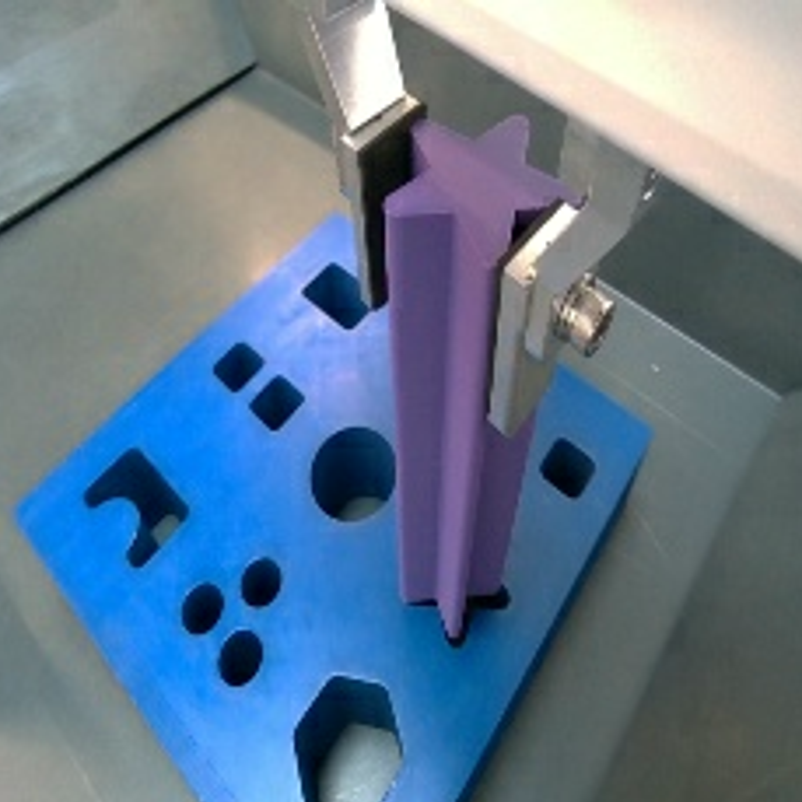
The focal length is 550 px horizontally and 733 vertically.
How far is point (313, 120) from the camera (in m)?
0.512
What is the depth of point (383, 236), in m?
0.138
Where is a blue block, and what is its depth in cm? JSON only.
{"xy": [208, 541], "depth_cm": 25.2}
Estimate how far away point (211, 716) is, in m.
0.215
